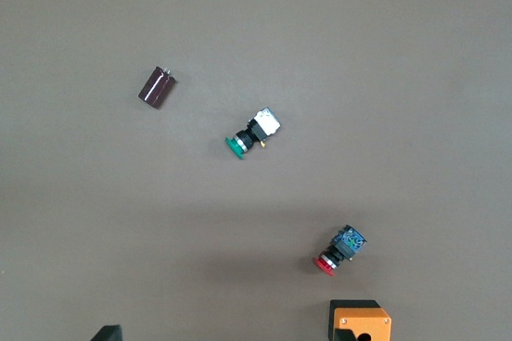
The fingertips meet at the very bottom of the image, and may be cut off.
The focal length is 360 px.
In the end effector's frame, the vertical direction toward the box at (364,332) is down.
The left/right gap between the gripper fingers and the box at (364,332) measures 0.177 m right.
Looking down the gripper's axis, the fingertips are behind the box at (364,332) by 0.349 m.
